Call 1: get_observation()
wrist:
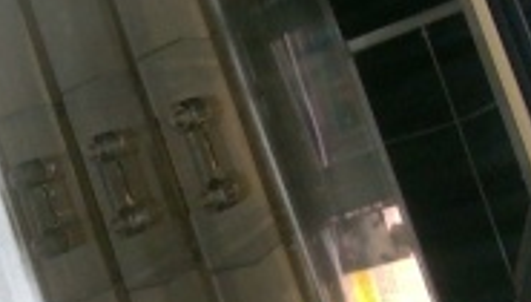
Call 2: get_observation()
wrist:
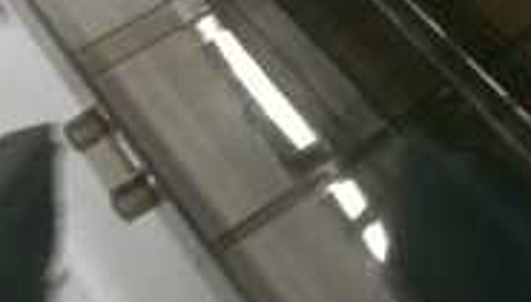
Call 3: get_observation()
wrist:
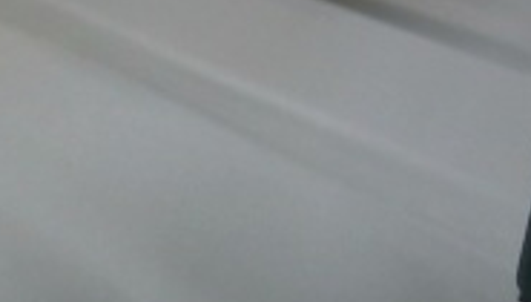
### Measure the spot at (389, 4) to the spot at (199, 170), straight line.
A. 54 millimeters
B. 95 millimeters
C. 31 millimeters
B

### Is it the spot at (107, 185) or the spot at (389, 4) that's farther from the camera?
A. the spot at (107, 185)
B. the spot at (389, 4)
B

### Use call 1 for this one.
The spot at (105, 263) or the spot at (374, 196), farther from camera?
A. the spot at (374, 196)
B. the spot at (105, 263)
A

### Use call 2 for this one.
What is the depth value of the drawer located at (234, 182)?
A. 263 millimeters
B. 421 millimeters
A

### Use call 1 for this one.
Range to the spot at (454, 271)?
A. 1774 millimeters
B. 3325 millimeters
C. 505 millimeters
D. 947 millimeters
A

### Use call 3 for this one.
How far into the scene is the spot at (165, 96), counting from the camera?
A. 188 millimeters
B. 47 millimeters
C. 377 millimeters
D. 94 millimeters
A

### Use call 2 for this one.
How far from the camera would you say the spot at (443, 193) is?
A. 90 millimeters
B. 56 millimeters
A

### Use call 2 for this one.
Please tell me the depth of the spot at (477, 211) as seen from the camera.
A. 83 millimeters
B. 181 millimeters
A

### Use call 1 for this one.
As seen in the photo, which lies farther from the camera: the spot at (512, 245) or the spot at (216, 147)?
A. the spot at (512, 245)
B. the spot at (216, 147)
A

